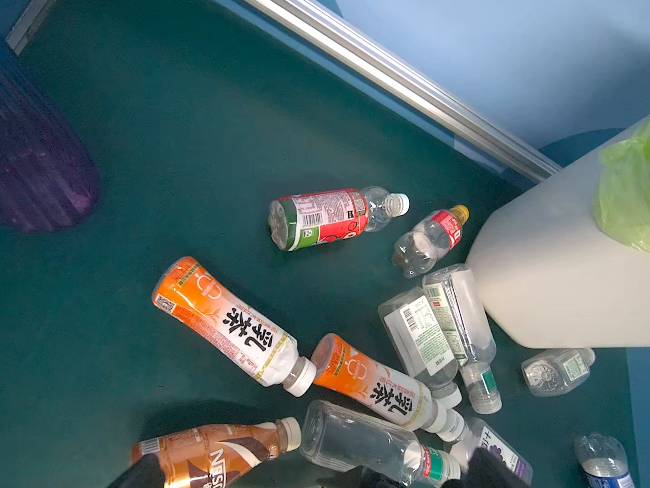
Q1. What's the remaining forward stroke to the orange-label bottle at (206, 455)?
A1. 0.122 m.

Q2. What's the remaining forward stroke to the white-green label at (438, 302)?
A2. 0.309 m.

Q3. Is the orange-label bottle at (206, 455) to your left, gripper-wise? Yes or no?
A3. Yes.

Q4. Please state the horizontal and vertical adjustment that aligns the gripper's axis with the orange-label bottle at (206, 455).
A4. Left 0.096 m, down 0.165 m.

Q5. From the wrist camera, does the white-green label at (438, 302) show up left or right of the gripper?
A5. Right.

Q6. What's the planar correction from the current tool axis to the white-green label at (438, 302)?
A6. Right 0.180 m, down 0.125 m.

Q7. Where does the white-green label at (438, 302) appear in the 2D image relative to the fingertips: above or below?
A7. Above.

